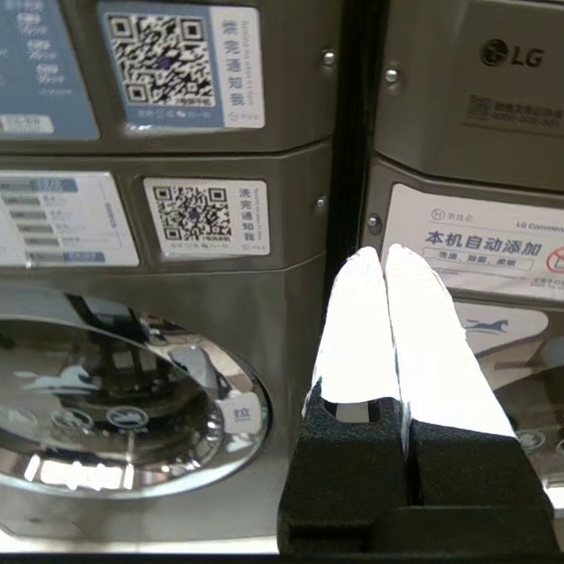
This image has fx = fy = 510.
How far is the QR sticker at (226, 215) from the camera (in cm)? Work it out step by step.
True span ≈ 10.0 cm
Edge pixels: (153, 218), (267, 214)
Apparent span = √((267 - 153)² + (218 - 214)²) = 114 px
Distance from the camera = focal length × true span / apparent span = 510 × 10.0 / 114 = 44.7 cm
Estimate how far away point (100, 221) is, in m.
0.44
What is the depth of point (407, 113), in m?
0.37
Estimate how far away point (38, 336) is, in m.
0.59
